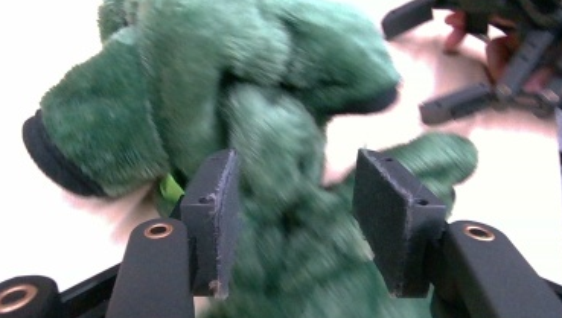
Let me know the depth of point 302,84.
[A] 12 cm
[B] 7 cm
[A]
What's the camera depth reading for point 442,110?
[A] 31 cm
[B] 15 cm
[C] 11 cm
[D] 22 cm
[D]
In terms of depth, which comes first from the camera: point 166,111 or point 5,139?
[A] point 5,139
[B] point 166,111
[B]
What's the spatial distance between point 166,111 and point 154,85, in cm? Round it.
1 cm
When you look at this photo, can you tell me which of the two, point 154,85 or point 49,70, is positioned farther away from the camera that took it?
[A] point 154,85
[B] point 49,70
[B]
